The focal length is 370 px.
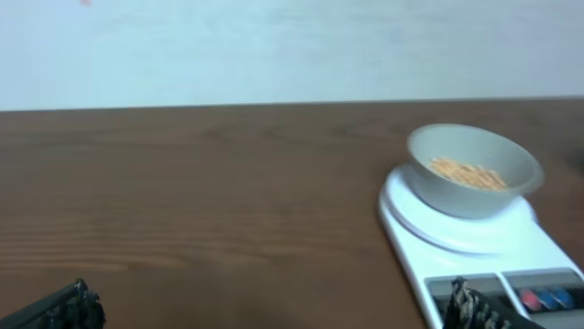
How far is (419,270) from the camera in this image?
1.055 feet

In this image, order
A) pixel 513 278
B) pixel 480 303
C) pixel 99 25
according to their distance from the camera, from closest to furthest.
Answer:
1. pixel 480 303
2. pixel 513 278
3. pixel 99 25

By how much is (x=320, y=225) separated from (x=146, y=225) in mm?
185

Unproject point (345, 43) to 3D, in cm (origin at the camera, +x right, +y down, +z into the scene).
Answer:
(8.6, -19.7, 61.4)

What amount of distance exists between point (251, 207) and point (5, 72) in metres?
0.469

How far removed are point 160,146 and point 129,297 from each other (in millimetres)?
255

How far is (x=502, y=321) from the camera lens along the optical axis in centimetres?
7.8

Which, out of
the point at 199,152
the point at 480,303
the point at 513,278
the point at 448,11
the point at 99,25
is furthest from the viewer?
the point at 448,11

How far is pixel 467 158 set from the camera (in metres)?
0.420

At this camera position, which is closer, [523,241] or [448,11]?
[523,241]

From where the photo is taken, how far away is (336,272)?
1.129 feet

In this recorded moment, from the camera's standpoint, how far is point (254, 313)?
0.303 meters

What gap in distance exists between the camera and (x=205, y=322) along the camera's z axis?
0.964 feet

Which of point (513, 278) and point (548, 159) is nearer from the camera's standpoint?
point (513, 278)

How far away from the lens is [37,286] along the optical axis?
12.31 inches

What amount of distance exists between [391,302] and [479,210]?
0.118 meters

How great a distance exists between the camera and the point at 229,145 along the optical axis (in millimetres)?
524

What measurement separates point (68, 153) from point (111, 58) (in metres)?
0.173

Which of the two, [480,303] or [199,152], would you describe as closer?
[480,303]

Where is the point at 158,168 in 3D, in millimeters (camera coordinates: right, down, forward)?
(-174, 5, 471)

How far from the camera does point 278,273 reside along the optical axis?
0.339m

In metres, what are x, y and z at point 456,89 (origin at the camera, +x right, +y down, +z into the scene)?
(0.300, -0.138, 0.691)

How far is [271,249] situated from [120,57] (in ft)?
1.348
